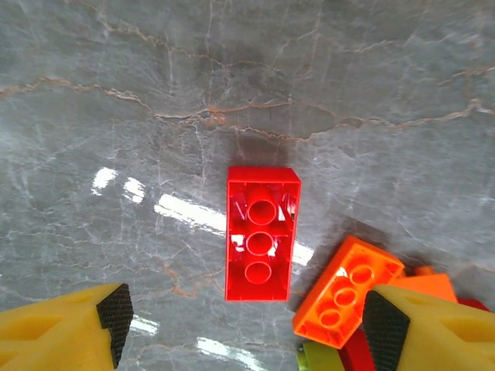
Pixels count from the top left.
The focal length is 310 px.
which way does the orange brick located at x=348, y=290 need to move to get to the red brick located at x=261, y=233? left or right?
Answer: Left
Compared to the orange brick located at x=348, y=290, which way vertically is the red brick located at x=261, y=233 in the image, down or up?
Answer: Up
Would going 11 cm forward leave the gripper's fingertips short of the red brick located at x=261, y=233? Yes or no?
Answer: No
